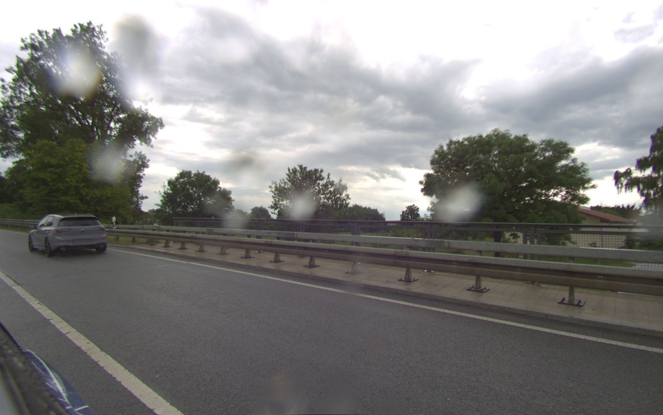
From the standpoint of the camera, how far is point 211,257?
11.4m

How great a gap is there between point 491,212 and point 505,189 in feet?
6.32

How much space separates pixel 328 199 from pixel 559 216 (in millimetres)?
23844

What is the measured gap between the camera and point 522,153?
23.1m

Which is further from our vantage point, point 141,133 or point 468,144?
point 141,133

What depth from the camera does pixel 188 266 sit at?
32.4 feet

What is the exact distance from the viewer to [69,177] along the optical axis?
32.7 m

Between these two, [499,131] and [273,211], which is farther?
[273,211]

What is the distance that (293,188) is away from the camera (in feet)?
114

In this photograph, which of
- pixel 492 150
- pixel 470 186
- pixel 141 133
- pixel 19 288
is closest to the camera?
pixel 19 288

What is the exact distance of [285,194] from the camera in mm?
36526

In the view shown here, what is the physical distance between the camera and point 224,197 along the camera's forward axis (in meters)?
51.9

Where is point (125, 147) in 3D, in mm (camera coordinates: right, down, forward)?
(-31997, -9078, 55025)

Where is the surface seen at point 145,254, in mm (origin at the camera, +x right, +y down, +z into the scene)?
(-6772, 1759, 12911)

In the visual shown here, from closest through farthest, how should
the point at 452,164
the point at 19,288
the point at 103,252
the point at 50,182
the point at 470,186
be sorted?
the point at 19,288
the point at 103,252
the point at 470,186
the point at 452,164
the point at 50,182

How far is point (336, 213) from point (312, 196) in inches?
284

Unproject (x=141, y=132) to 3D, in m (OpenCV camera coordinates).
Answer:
(-26.59, -10.34, 49.45)

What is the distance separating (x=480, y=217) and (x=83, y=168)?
123 feet

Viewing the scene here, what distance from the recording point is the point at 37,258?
39.8ft

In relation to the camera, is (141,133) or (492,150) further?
(141,133)

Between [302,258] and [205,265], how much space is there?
125 inches

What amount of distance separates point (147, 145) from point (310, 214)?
106 feet

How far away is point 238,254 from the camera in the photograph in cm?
1202
